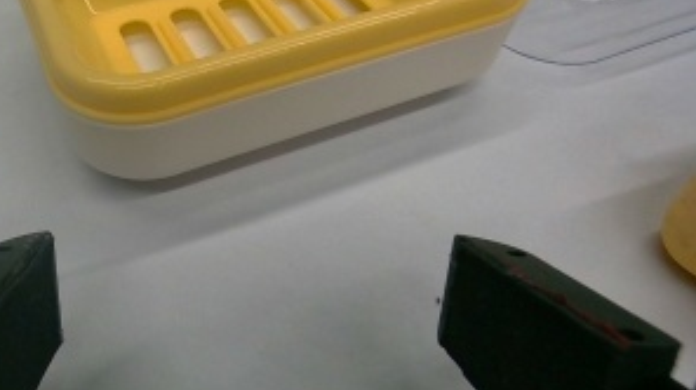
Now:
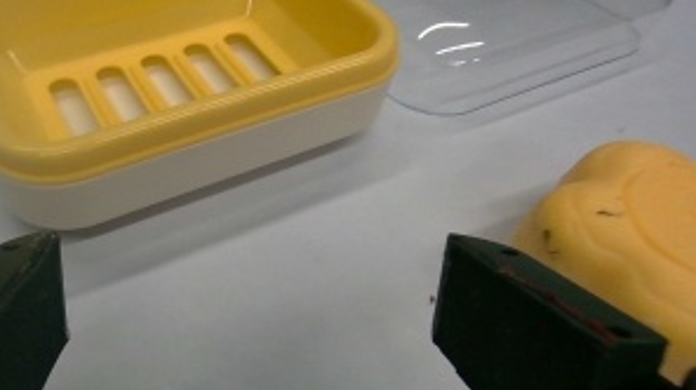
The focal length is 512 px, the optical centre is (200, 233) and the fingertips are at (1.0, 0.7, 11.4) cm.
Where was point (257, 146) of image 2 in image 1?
[356, 90]
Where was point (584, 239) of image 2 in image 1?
out of view
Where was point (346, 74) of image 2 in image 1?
[462, 7]
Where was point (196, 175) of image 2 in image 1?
[285, 120]
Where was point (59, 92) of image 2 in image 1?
[130, 36]
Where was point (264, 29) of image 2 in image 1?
out of view
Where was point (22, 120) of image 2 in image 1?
[95, 55]
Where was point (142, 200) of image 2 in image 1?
[224, 149]
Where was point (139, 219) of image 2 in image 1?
[217, 173]
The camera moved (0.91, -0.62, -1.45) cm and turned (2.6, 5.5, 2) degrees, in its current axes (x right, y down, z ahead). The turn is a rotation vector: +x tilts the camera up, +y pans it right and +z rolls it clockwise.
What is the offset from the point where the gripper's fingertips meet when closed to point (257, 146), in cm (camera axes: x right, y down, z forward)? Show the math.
Match in image 1: (356, 90)
Lens distortion: small
Corrected for the turn = (356, 90) rotated by (-2.6, -5.5, -2) degrees = (298, 113)
Shift in x = 298 - 257 = 41 px
Pixels from centre = 298 - 200 = 98 px
Depth = (focal length × move right - pixels from centre × move ahead) / shift = (512 × 0.91 - 98 × (-1.45)) / 41 = (465.92 - (-142.1)) / 41 = 608.02 / 41 = 14.8 cm
Right of the camera = (x - centre x) × depth / focal length = (257 - 200) × 14.8 / 512 = 1.6 cm
Down from the camera = (y - centre y) × depth / focal length = (146 - 233) × 14.8 / 512 = -2.5 cm
From the fingertips = (right, down, depth) - fingertips = (1.6, -2.5, 14.8) - (1.0, 0.7, 11.4) = (0.6, -3.2, 3.4) cm
Would closing now pinch that exact spot? no
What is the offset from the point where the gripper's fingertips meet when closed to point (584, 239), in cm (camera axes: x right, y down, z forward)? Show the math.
Match in image 1: out of view, so can't triangulate
Estimated depth ≈ 11.7 cm
Right of the camera = (x - centre x) × depth / focal length = (584 - 200) × 11.7 / 512 = 8.8 cm
Down from the camera = (y - centre y) × depth / focal length = (239 - 233) × 11.7 / 512 = 0.1 cm
From the fingertips = (right, down, depth) - fingertips = (8.8, 0.1, 11.7) - (1.0, 0.7, 11.4) = (7.8, -0.6, 0.3) cm
Would closing now pinch that exact spot? no
